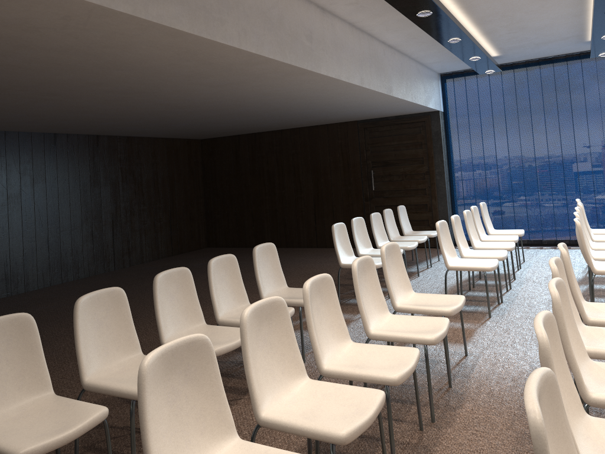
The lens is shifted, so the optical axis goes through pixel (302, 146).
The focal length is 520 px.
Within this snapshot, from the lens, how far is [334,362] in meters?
2.78

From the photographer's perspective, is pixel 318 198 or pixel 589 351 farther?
pixel 318 198

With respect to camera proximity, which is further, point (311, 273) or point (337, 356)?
point (311, 273)

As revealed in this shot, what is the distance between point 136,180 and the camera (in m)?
10.0

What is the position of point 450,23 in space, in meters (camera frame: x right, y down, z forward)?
(1.52, -1.27, 5.33)

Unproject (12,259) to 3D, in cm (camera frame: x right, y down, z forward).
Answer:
(-435, 169, 776)

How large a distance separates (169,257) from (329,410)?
886 cm

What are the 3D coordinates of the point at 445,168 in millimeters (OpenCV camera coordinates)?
(2579, 381, 9322)

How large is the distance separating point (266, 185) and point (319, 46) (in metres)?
6.20

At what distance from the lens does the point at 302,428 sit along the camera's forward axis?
2088mm

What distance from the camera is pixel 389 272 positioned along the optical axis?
4005mm

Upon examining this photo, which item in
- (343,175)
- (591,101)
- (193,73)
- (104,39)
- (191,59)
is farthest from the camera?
(343,175)

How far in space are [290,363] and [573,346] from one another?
1360 mm

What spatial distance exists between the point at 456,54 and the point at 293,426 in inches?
223

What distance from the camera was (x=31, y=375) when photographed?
256 centimetres

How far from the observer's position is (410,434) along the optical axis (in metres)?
2.88

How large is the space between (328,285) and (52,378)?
8.60 ft

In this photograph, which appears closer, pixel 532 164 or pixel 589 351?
pixel 589 351

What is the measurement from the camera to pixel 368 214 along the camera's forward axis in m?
9.89

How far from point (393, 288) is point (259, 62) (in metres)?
2.15

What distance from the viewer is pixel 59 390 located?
3.88 meters

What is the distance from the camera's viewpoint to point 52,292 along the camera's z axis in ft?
25.2

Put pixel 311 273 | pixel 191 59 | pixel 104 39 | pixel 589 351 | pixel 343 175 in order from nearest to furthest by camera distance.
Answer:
1. pixel 589 351
2. pixel 104 39
3. pixel 191 59
4. pixel 311 273
5. pixel 343 175
